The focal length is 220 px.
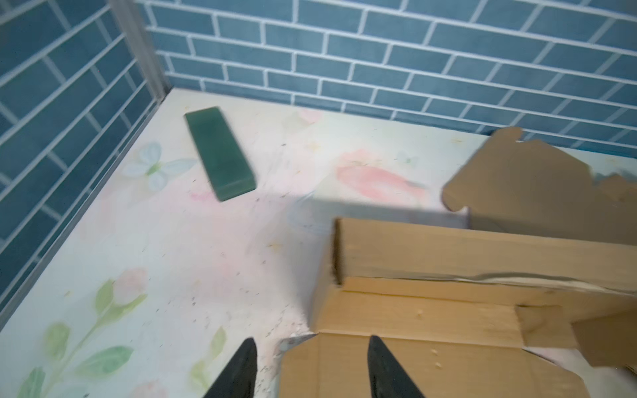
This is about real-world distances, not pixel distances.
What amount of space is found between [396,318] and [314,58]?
0.483m

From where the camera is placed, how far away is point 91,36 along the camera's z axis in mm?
381

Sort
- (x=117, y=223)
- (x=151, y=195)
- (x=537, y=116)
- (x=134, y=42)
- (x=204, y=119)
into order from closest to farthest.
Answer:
(x=117, y=223) → (x=151, y=195) → (x=204, y=119) → (x=134, y=42) → (x=537, y=116)

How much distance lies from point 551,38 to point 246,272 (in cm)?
64.9

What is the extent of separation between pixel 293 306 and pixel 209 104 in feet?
1.459

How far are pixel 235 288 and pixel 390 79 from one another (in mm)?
498

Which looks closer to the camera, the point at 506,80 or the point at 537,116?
the point at 506,80

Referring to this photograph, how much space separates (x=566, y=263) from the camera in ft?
0.541

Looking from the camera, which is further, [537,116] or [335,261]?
[537,116]

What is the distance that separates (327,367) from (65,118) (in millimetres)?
525

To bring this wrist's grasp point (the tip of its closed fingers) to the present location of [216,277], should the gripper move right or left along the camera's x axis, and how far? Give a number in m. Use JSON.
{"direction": "left", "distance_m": 0.128}

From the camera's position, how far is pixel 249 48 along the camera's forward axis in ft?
1.535

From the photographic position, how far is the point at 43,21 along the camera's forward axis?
315 mm

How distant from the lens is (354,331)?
286 millimetres

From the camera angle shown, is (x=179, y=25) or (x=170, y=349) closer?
(x=170, y=349)

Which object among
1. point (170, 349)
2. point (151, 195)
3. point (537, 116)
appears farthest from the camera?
point (537, 116)

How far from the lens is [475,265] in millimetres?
157

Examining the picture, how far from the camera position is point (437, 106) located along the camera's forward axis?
1.721ft

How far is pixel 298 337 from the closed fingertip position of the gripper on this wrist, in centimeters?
20.5

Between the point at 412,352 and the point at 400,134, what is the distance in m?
0.404

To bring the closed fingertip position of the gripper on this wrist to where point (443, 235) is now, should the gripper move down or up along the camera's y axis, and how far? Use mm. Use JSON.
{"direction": "up", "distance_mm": 38}

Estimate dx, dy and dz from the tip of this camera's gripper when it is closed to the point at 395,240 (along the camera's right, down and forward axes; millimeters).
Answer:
(63, -35, 68)

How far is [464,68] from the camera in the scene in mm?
454

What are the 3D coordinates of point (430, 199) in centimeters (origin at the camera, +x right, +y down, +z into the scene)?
(22.5, -3.1, 41.3)

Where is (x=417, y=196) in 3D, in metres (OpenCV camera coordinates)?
(0.200, -0.036, 0.413)

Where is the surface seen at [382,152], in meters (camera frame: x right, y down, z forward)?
(0.151, -0.126, 0.464)

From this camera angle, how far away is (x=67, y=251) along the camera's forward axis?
308 millimetres
